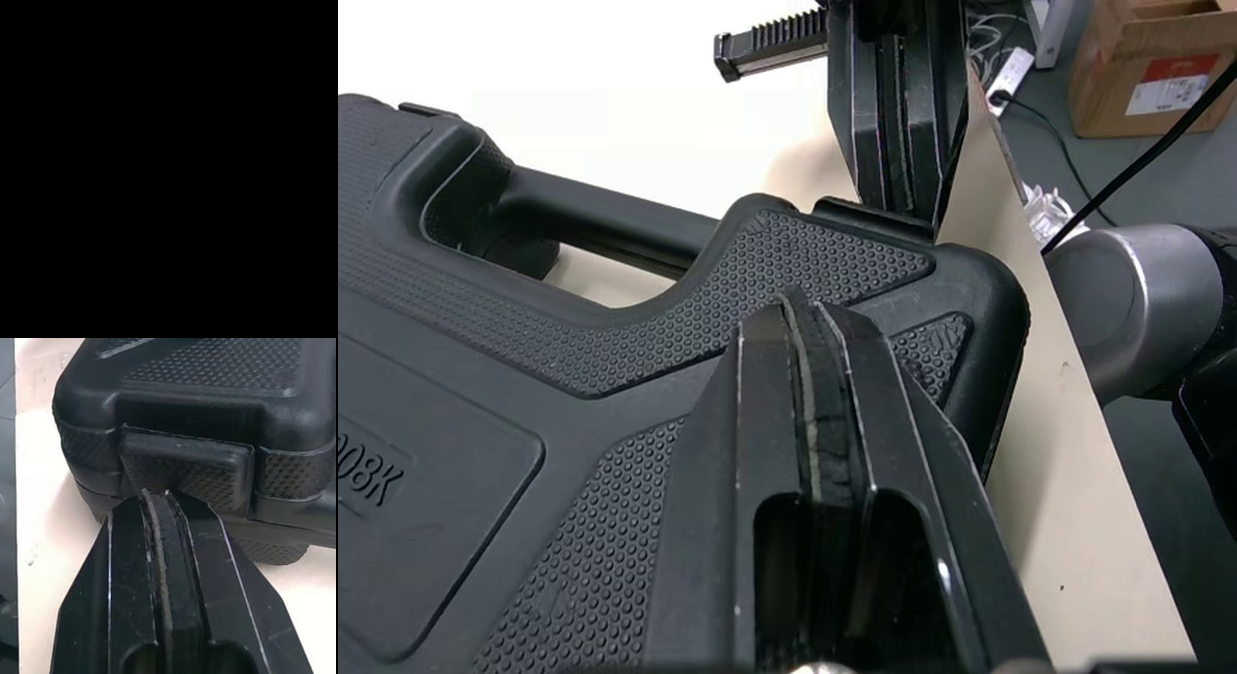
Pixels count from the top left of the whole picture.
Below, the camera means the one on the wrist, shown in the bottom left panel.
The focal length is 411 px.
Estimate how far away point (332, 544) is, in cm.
10.5
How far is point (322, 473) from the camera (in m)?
0.090
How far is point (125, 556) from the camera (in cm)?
6.6
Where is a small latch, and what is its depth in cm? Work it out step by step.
Location: (186, 466)
Edges: (122, 462), (251, 482)
Size in pixels = sqrt((251 - 122)^2 + (482 - 462)^2) = 131 px
True size: about 3.1 cm
Depth = focal length * true size / size in pixels = 411 * 3.1 / 131 = 9.7 cm
